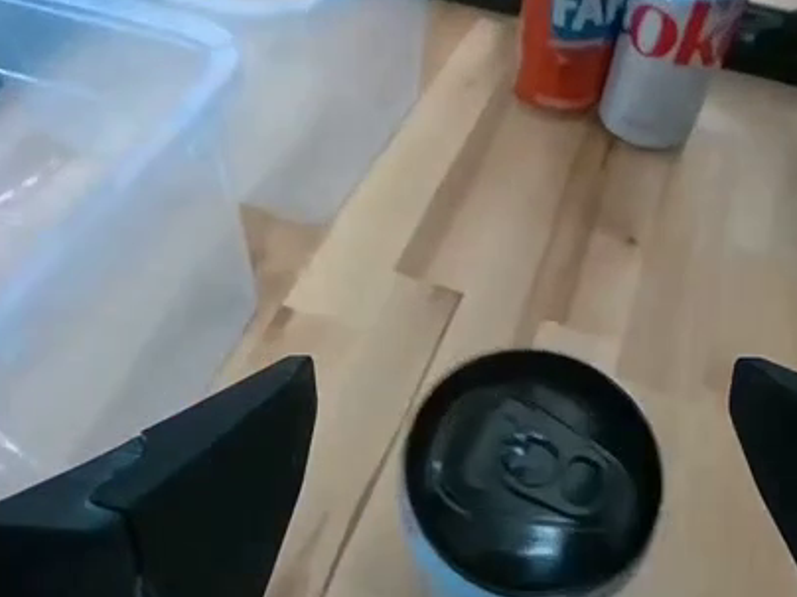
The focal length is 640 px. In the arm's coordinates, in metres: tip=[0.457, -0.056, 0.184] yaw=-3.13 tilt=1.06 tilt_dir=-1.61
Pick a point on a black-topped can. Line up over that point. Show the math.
Black-topped can: pixel (531, 483)
Going straight down, the gripper lands at: (507, 451)
Error right in the image: about 0.004 m
Error up in the image: about -0.006 m
Image right, in the arm's axes = (cos(yaw), sin(yaw)) = (cos(-3.13), sin(-3.13)) = (-1.000, -0.012)
Image up, in the arm's axes = (-sin(yaw), cos(yaw)) = (0.012, -1.000)
Move = error right * image right + error up * image up = 0.004 * (-1.000, -0.012) + (-0.006) * (0.012, -1.000) = (-0.004, 0.006) m
Target = tip + move = (0.457, -0.056) + (-0.004, 0.006) = (0.453, -0.050) m
Length of the move = sqrt((-0.004)^2 + 0.006^2) = 0.007 m
Already lined up (within 0.02 m)? 0.007 < 0.02, so yes
